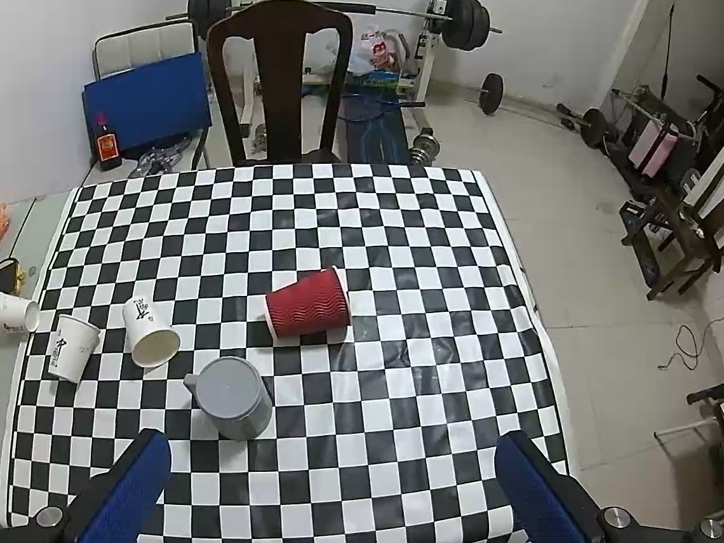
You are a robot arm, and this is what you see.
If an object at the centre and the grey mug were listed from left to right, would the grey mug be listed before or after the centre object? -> Before.
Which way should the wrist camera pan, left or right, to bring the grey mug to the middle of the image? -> Left.
